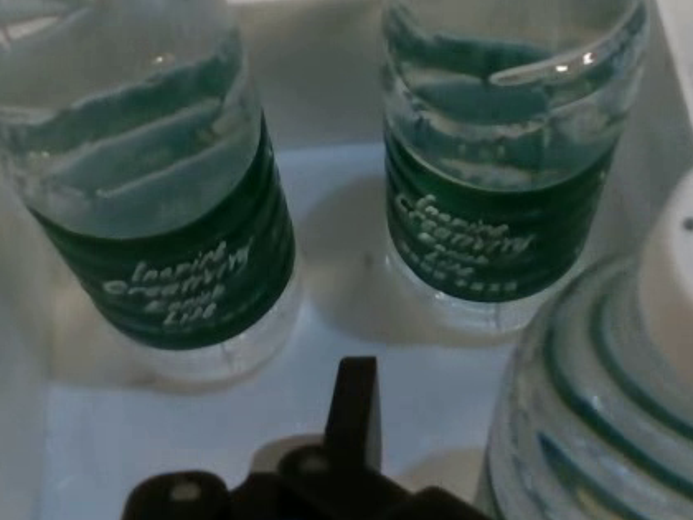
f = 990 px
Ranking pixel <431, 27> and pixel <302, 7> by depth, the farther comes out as pixel <302, 7>.
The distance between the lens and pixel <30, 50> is seven inches.
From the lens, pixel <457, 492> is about twelve inches away.
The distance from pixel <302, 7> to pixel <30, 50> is five inches.
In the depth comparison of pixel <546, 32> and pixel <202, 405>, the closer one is pixel <546, 32>.
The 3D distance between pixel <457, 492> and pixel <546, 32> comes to six inches.
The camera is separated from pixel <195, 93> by eight inches.
